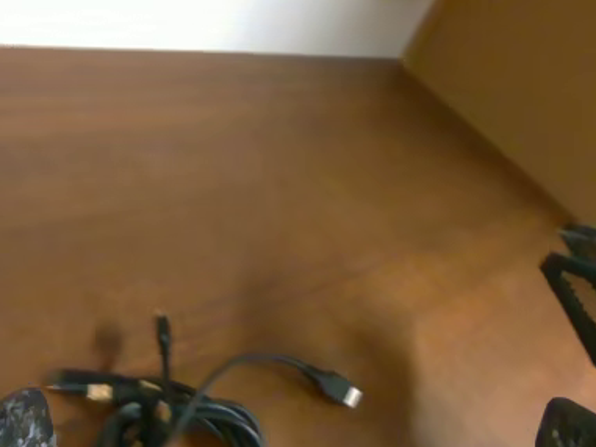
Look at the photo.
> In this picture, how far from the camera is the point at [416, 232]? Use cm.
64.8
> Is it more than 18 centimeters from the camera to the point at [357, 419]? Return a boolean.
true
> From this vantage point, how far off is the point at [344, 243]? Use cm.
56.9
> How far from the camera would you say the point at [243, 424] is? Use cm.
33.9
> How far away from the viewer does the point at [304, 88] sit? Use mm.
795
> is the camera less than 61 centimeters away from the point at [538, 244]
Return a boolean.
false
